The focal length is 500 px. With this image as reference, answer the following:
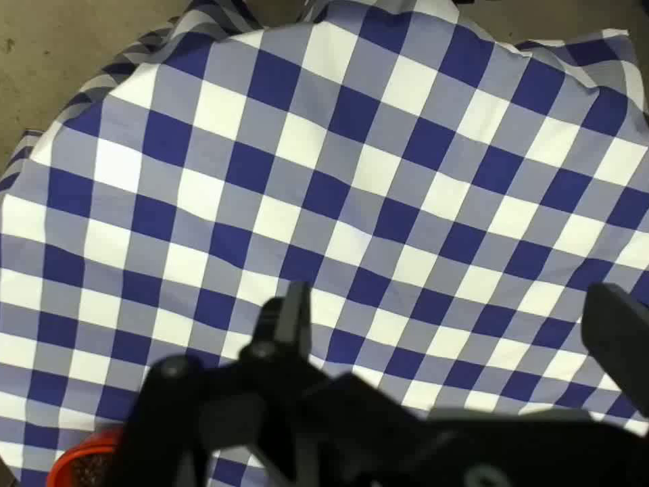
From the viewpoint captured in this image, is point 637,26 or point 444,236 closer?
point 444,236

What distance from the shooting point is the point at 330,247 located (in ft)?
1.741

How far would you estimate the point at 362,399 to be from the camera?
91mm

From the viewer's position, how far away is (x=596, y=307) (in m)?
0.144

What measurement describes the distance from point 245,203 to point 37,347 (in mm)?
307

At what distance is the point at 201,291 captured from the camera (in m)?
0.556

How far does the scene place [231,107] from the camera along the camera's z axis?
0.462 m

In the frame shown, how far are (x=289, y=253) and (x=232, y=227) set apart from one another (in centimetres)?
6.6

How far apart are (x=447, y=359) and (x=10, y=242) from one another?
0.499 m

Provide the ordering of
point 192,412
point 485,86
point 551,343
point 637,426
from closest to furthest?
1. point 192,412
2. point 485,86
3. point 551,343
4. point 637,426

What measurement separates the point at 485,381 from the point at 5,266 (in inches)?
22.16

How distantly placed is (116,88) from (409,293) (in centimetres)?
35.6

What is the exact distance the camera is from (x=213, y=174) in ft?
1.615

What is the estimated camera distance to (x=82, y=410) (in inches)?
25.00

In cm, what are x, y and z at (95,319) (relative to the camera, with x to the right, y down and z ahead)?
(-25.6, 8.5, 57.3)

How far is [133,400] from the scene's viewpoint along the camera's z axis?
0.628 metres

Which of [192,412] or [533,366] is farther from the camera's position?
[533,366]

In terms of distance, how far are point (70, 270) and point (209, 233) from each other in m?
0.157

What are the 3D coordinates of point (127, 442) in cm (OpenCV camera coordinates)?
(-3.5, 3.5, 9.0)

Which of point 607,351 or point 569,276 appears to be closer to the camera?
point 607,351

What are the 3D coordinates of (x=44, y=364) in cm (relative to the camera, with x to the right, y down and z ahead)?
(-32.7, 14.2, 60.2)

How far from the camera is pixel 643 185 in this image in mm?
500

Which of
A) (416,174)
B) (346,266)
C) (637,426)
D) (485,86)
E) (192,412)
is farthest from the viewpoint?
(637,426)
